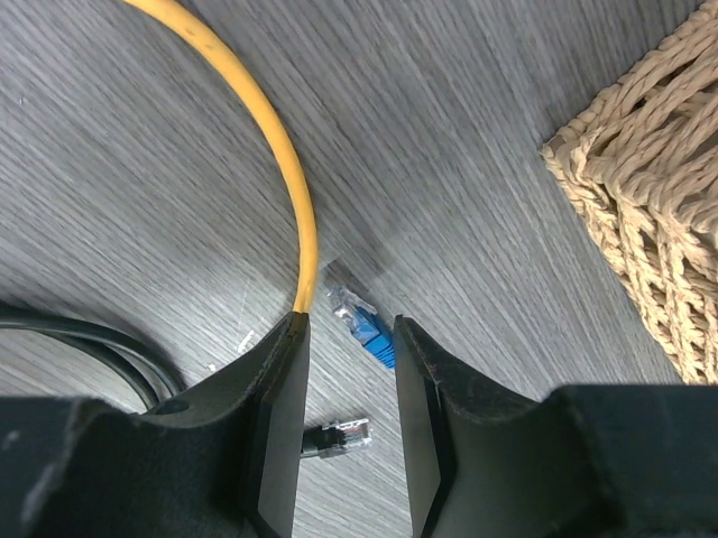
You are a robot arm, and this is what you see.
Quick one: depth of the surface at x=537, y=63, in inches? I'd say 5.5 inches.
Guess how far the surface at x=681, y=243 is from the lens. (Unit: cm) Roughly 11.7 centimetres.
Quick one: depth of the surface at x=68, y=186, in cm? It's about 12.7 centimetres away.
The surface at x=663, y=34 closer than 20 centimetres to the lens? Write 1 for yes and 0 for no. 1
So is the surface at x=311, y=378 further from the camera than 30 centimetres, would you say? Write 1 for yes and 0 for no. 0
